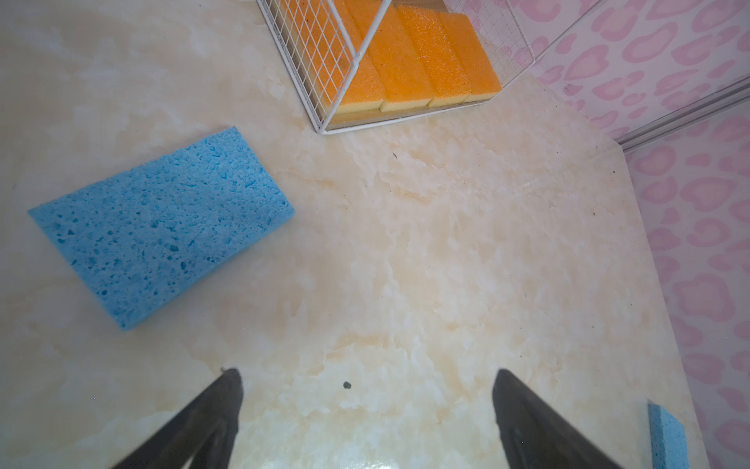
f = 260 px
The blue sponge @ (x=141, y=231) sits 157 mm from the camera.
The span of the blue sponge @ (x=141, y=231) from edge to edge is 75 mm.
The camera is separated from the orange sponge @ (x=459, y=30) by 360 mm.
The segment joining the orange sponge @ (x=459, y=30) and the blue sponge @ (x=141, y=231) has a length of 422 mm.
